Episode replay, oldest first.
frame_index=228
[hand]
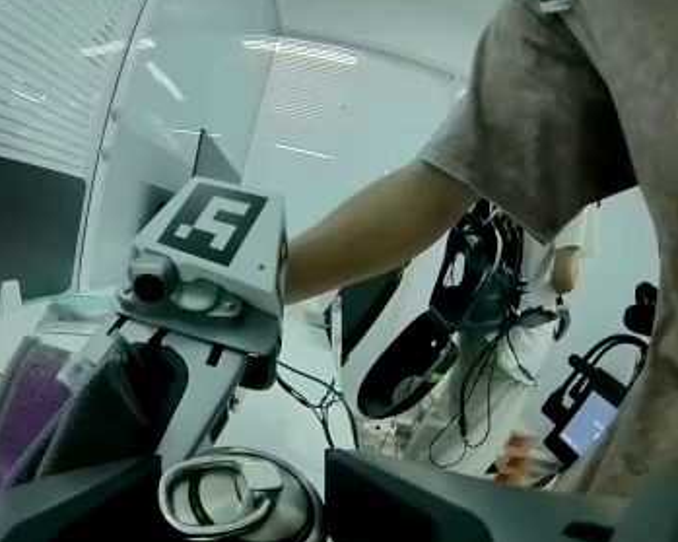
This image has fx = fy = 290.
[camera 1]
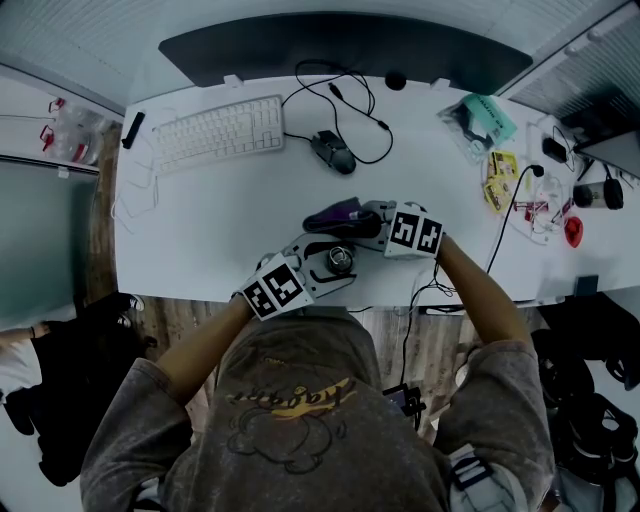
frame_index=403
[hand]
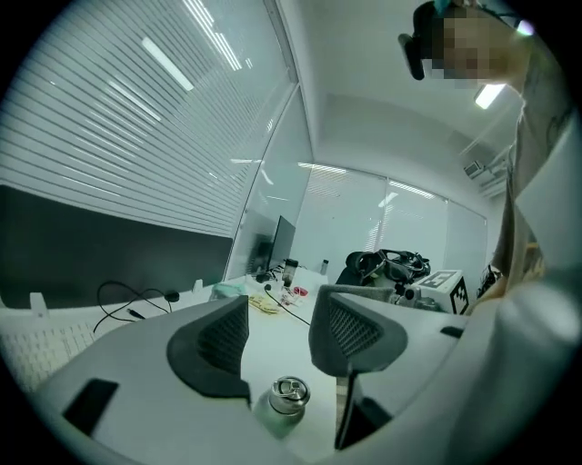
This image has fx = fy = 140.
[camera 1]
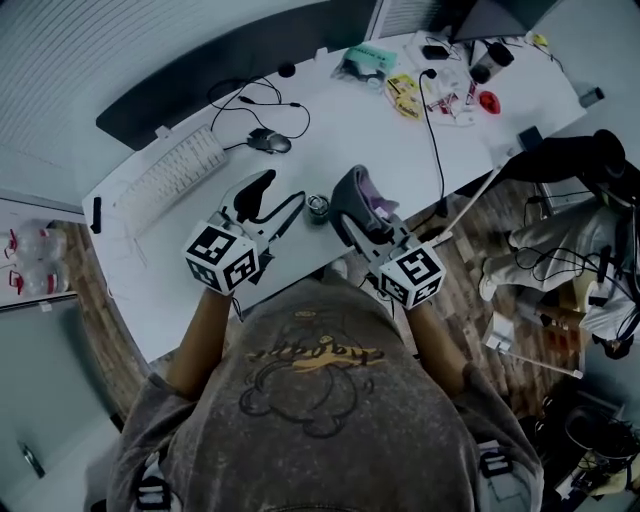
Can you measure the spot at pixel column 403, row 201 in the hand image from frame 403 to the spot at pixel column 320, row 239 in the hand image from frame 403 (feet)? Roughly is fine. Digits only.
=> 5
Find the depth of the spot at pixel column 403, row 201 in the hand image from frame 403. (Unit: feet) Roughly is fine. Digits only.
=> 6
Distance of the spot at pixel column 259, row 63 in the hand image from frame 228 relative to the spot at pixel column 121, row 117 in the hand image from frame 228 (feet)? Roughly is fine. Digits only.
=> 5
